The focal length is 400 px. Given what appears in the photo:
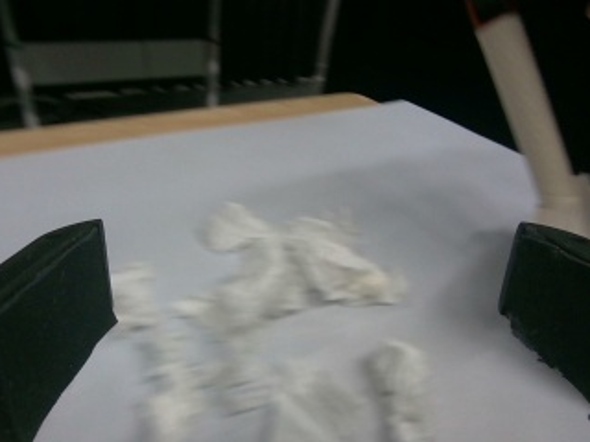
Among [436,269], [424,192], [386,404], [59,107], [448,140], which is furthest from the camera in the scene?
[59,107]

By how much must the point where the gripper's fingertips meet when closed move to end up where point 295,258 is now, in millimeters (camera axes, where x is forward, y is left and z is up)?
(116, 2, -14)

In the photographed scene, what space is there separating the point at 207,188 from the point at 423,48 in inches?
41.40

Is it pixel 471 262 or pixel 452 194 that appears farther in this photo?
pixel 452 194

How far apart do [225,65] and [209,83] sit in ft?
1.769

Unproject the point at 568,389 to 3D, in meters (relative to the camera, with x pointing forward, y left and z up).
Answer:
(0.227, -0.149, -0.092)

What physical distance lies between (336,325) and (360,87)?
1340 mm

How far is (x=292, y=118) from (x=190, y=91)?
1885mm

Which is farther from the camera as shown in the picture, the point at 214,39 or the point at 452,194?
the point at 214,39

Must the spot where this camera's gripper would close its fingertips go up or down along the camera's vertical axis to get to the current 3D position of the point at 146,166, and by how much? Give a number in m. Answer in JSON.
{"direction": "up", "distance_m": 0.056}

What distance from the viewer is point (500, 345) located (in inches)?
9.66

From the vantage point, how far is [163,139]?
15.63 inches

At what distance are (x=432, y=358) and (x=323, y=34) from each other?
2.644 metres

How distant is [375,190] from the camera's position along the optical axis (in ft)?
1.236

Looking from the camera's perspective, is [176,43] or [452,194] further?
[176,43]

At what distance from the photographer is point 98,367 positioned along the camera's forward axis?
0.190 m

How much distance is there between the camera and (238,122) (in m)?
0.510

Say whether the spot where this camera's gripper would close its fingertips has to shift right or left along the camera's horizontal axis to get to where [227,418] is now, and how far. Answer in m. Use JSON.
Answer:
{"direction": "left", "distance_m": 0.033}

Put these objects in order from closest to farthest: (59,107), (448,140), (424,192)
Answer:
1. (424,192)
2. (448,140)
3. (59,107)

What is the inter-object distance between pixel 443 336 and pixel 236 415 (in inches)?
5.17

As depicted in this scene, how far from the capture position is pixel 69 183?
0.311m

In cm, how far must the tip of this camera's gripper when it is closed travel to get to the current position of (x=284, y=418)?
11.2

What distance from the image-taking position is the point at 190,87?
7.177 ft

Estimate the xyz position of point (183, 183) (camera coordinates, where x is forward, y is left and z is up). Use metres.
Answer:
(0.337, 0.096, 0.032)

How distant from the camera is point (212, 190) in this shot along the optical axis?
1.100 ft

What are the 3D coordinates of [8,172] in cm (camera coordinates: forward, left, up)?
(31.1, 23.5, 4.0)

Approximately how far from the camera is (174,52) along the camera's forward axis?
65.62 inches
